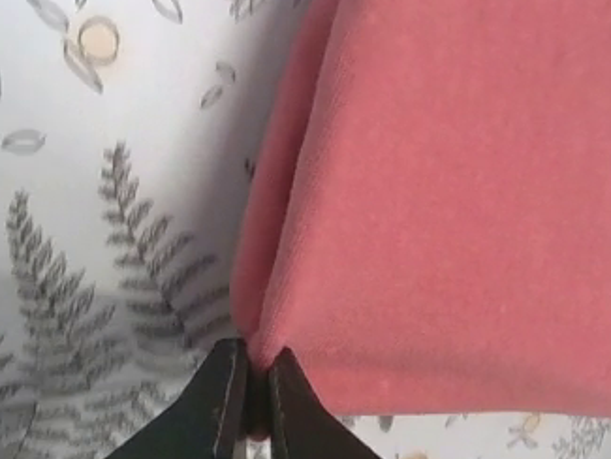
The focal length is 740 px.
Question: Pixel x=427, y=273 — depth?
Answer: Relative to the camera, pixel x=427, y=273 sits at a depth of 178mm.

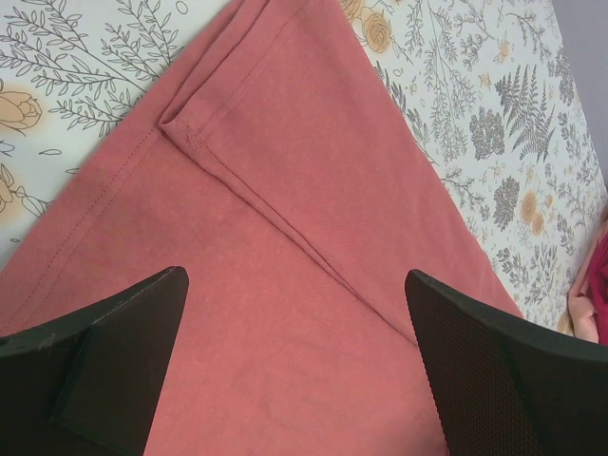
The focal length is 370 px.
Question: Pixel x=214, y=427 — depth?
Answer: Relative to the camera, pixel x=214, y=427 sits at a depth of 245mm.

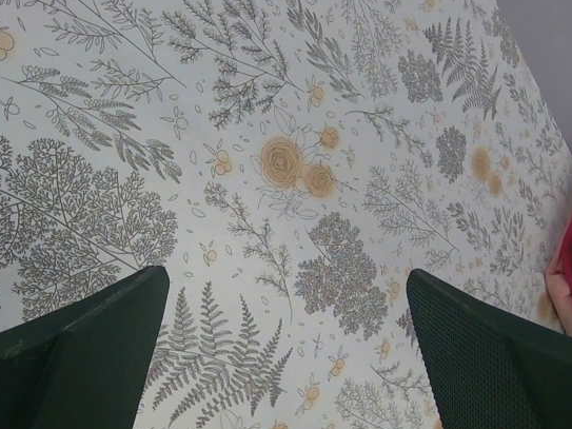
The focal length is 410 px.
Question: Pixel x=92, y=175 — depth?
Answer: Relative to the camera, pixel x=92, y=175 sits at a depth of 251mm.

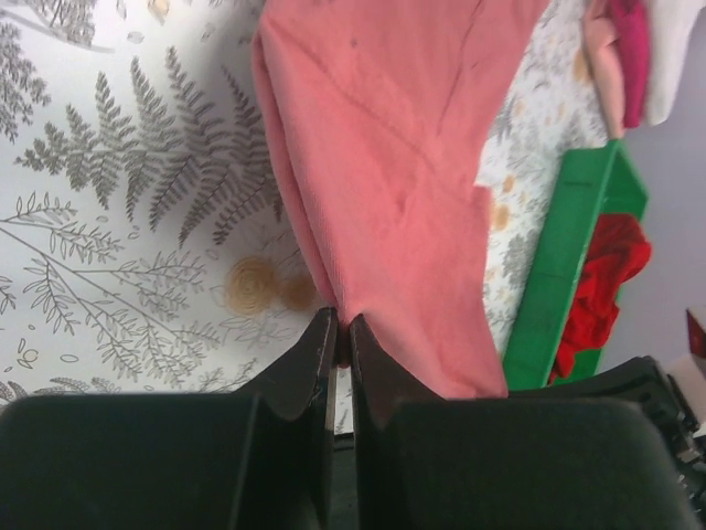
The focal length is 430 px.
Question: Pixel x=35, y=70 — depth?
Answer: Relative to the camera, pixel x=35, y=70 sits at a depth of 180mm.

